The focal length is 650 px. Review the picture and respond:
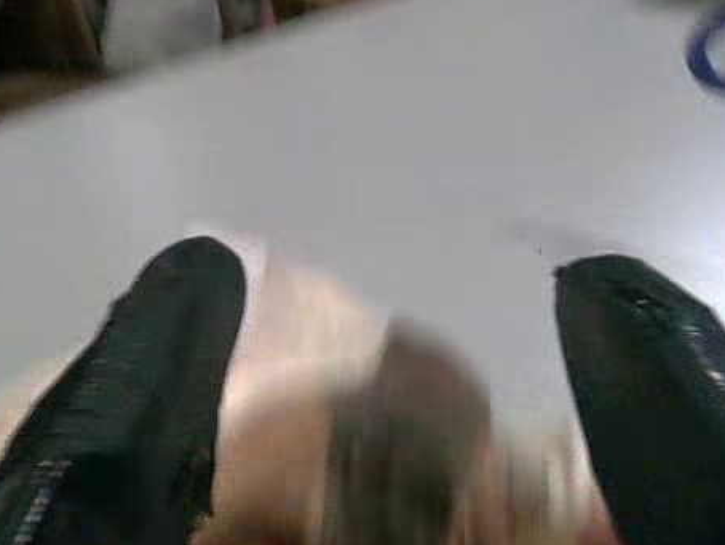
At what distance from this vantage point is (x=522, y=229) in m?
0.294

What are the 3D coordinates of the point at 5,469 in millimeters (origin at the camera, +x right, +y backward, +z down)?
(-35, -64, 19)

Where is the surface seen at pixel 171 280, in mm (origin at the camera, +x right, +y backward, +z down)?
(-25, -85, 1)

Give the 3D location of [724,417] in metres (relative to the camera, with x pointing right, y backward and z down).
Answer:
(0.036, -0.067, 0.015)

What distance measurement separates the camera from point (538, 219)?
0.298 m

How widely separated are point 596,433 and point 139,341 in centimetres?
5.9

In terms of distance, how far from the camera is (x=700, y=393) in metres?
0.069

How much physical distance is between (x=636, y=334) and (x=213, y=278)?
5.6 centimetres

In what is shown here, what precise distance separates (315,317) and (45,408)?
0.509ft

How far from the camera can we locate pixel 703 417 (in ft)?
0.223

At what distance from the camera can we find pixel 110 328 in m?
0.075

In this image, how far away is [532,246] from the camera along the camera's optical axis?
28.2 centimetres

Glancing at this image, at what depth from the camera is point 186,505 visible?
0.073m

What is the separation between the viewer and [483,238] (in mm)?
292

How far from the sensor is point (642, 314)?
0.263ft

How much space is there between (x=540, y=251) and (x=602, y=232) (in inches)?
1.18
